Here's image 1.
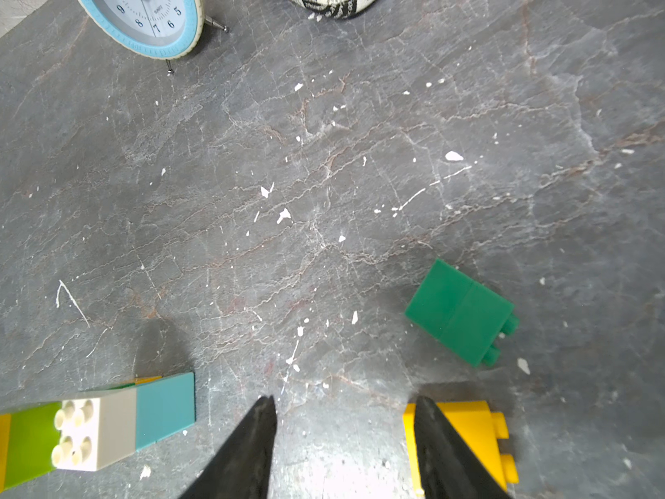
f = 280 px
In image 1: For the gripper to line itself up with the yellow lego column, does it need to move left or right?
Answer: right
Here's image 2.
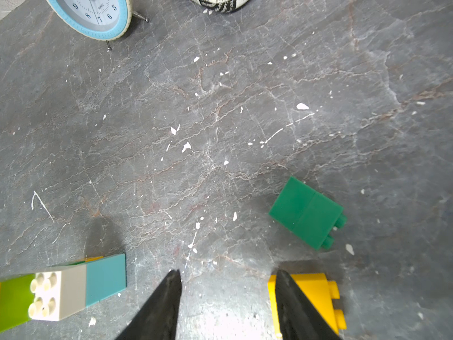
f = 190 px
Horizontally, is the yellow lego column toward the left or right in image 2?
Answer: right
